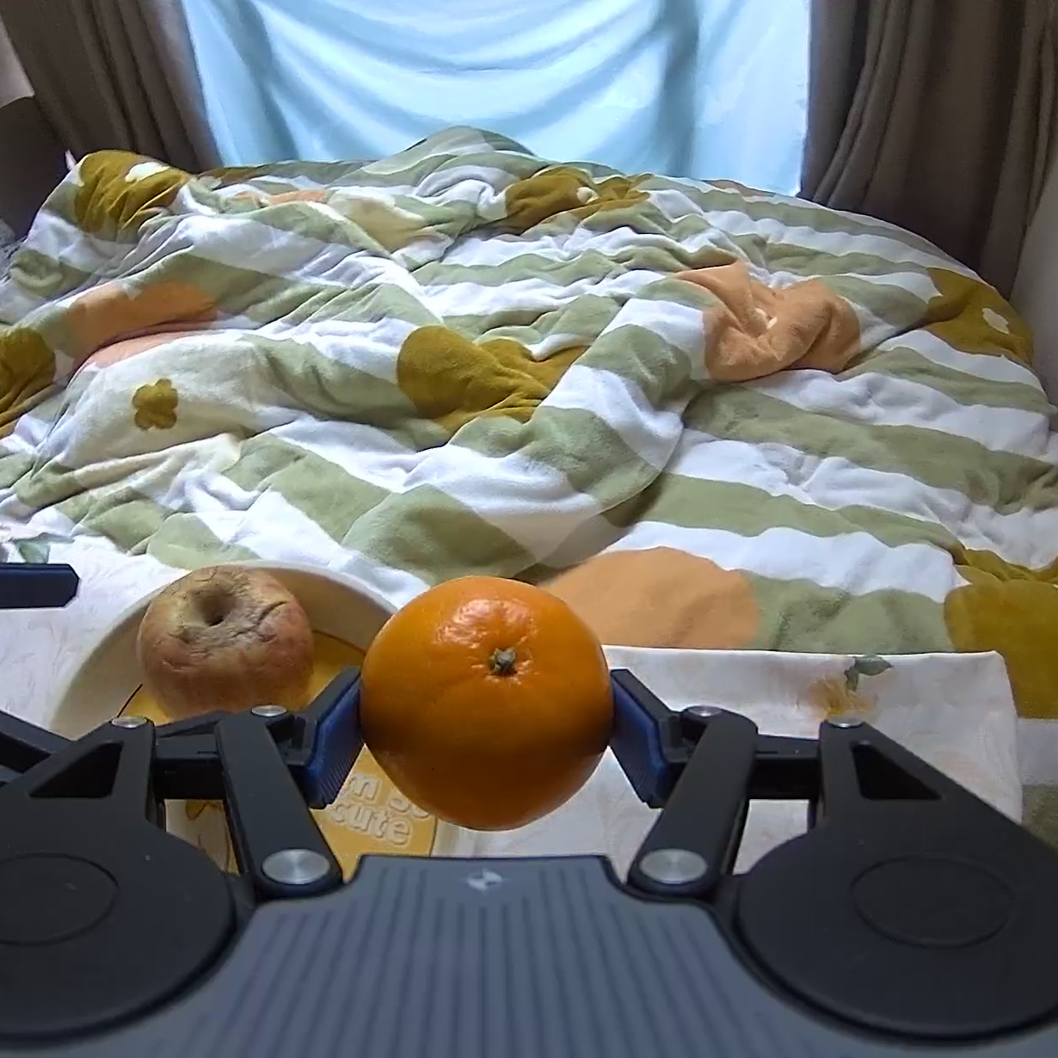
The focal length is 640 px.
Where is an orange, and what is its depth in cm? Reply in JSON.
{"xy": [484, 697], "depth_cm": 11.2}
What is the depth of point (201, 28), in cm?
98.6
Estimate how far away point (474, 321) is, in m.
0.716
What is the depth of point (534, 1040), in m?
0.036
